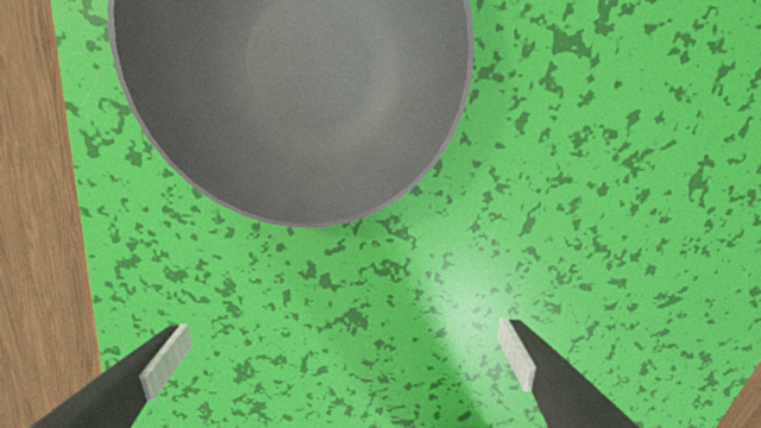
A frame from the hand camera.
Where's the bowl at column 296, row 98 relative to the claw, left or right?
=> Should be left.
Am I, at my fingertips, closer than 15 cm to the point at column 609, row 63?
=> No.
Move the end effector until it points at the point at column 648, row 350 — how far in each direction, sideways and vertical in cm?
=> Roughly 25.2 cm to the right and 15.9 cm down.
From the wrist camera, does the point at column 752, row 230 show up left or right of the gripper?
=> The answer is right.
